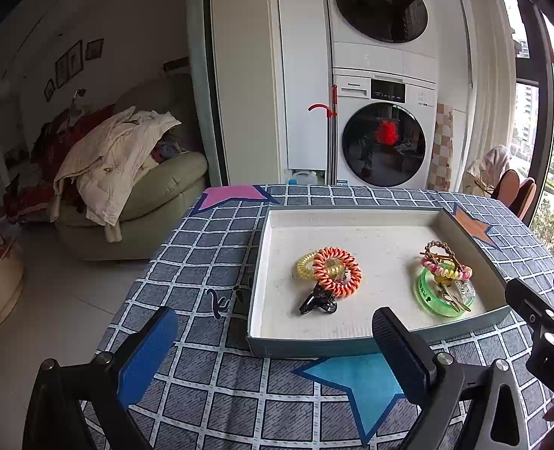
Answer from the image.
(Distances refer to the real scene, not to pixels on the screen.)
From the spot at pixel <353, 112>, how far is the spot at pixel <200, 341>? Approximately 124.4 centimetres.
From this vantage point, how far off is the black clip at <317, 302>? The black clip at <317, 302> sits about 21.1 centimetres away.
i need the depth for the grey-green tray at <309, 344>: About 15.8 centimetres.
